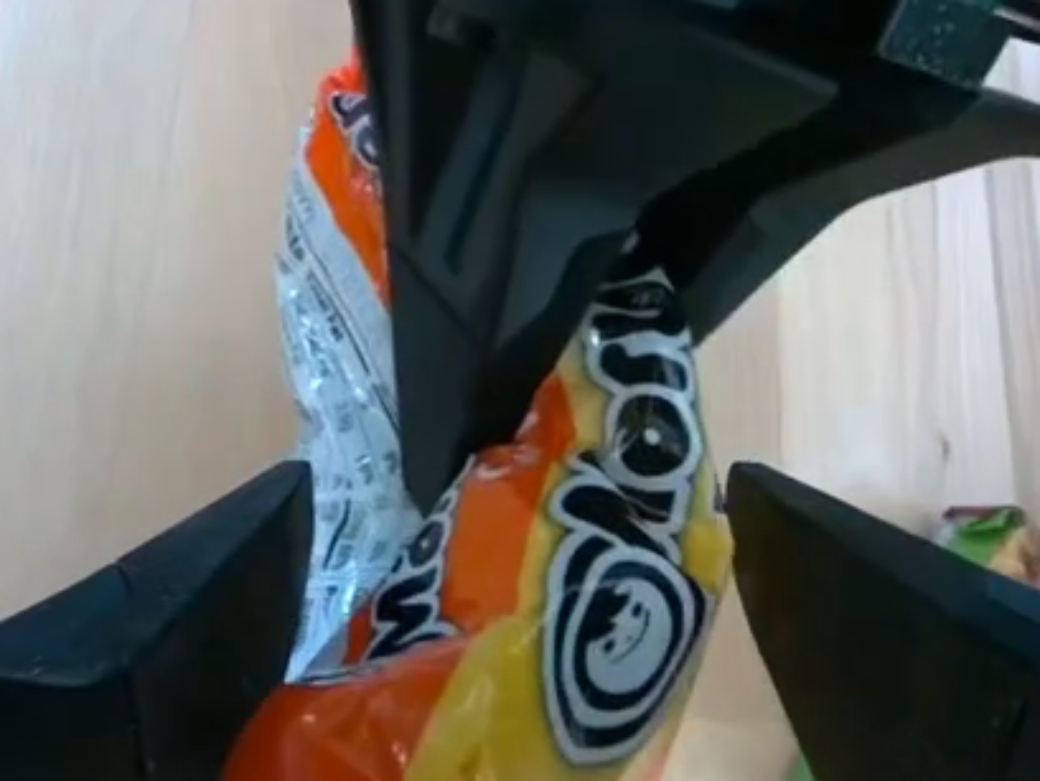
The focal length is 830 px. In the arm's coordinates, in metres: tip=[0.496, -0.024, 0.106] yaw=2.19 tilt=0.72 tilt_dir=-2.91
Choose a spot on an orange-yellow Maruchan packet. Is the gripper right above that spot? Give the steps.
Orange-yellow Maruchan packet: pixel (598, 571)
Spot straight below the gripper: (354, 547)
Gap right in the picture ≈ -0.003 m
Gap up in the picture ≈ -0.011 m
Picture right, in the arm's axes = (cos(yaw), sin(yaw)) = (cos(2.19), sin(2.19)) = (-0.580, 0.814)
Picture up, in the arm's axes = (-sin(yaw), cos(yaw)) = (-0.814, -0.580)
Move = gap right × picture right + gap up × picture up = -0.003 × (-0.580, 0.814) + (-0.011) × (-0.814, -0.580) = (0.011, 0.004) m
Goal = tip + move = (0.496, -0.024) + (0.011, 0.004) = (0.507, -0.020) m
Distance to move = √(0.011² + 0.004²) = 0.012 m
Lined up (within 0.02 m)? 0.012 < 0.02, so yes
